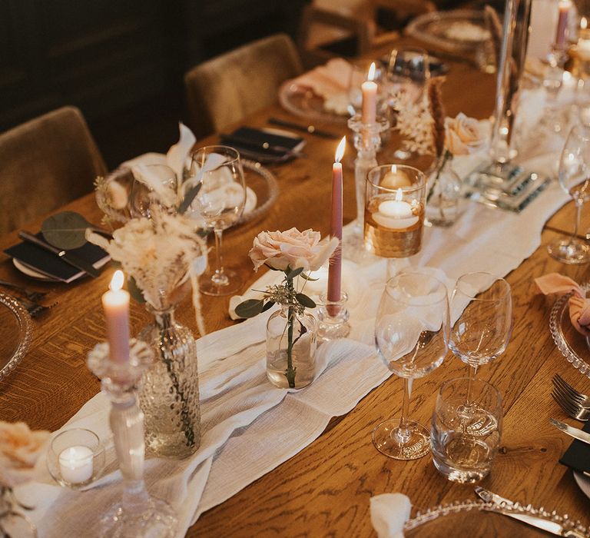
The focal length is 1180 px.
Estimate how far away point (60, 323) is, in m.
1.46
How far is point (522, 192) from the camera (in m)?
1.79
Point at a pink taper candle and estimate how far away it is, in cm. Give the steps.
Location: (336, 227)
Edges: (331, 313), (342, 137)
Span in pixels = √((342 − 331)² + (313 − 137)²) = 176 px
Physical span ≈ 20.3 cm
Distance from the camera = focal length × physical span ÷ span in pixels = 1180 × 20.3 ÷ 176 = 136.1 cm
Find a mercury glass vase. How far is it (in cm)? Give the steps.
Location: (170, 387)
Edges: (168, 307), (173, 456)
Span in pixels = √((173 − 168)² + (456 − 307)²) = 149 px
Physical span ≈ 15.3 cm
Distance from the camera = focal length × physical span ÷ span in pixels = 1180 × 15.3 ÷ 149 = 121.2 cm
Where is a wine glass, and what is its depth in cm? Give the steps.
Location: (410, 351)
Edges: (399, 459), (418, 271)
Span in pixels = √((418 − 399)² + (459 − 271)²) = 189 px
Physical span ≈ 19.6 cm
Distance from the camera = focal length × physical span ÷ span in pixels = 1180 × 19.6 ÷ 189 = 122.4 cm
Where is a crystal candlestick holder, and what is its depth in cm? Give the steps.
Location: (361, 169)
Edges: (352, 258), (378, 117)
Span in pixels = √((378 − 352)² + (258 − 117)²) = 143 px
Physical span ≈ 19.7 cm
Distance from the camera = focal length × physical span ÷ span in pixels = 1180 × 19.7 ÷ 143 = 162.6 cm
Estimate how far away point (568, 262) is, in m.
1.61
